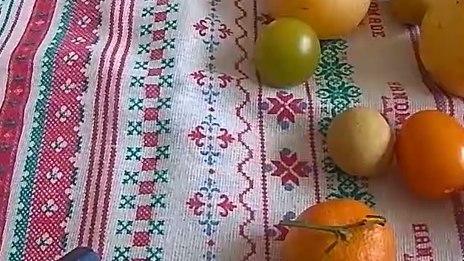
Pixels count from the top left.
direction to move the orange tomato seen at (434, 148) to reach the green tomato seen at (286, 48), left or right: left
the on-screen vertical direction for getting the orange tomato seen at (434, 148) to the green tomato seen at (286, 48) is up
